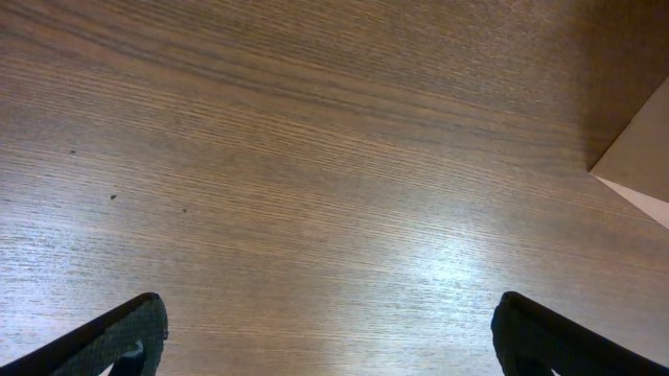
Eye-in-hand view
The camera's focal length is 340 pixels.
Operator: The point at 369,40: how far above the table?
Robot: 0.000 m
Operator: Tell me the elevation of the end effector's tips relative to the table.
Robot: 0.132 m
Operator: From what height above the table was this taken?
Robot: 0.207 m
